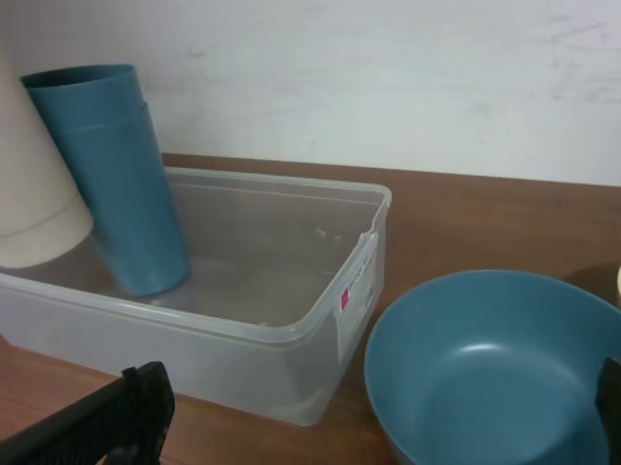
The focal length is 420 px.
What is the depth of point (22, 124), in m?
0.260
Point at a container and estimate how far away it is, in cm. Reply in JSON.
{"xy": [252, 331], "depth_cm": 22.5}
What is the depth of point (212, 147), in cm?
74.0
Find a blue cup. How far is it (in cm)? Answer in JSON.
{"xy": [88, 101], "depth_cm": 30.3}
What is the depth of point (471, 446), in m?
0.257
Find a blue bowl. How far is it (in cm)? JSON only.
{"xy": [490, 344], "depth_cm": 31.2}
